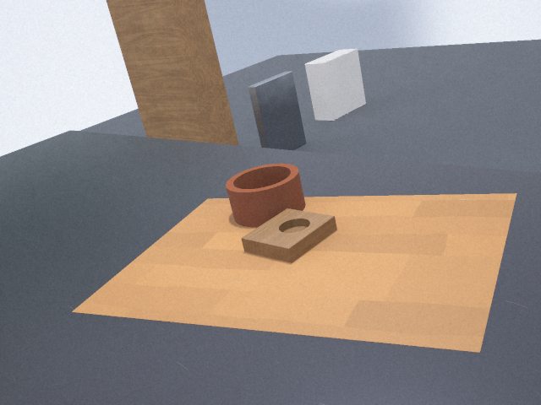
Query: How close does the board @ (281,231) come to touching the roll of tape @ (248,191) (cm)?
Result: 0.5 centimetres.
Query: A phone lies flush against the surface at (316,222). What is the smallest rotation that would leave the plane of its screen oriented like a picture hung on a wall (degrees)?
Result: 89 deg.
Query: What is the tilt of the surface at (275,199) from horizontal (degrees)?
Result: 90 deg.
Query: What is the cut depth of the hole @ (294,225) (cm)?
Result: 1.0 centimetres.
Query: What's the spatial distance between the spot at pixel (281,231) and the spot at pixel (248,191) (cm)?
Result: 7.0 centimetres.
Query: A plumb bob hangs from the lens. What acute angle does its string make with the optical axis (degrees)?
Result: 68 deg.
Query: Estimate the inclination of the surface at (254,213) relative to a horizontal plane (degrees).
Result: 90 deg.
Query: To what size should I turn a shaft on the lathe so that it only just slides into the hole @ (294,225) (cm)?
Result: 3.7 centimetres.
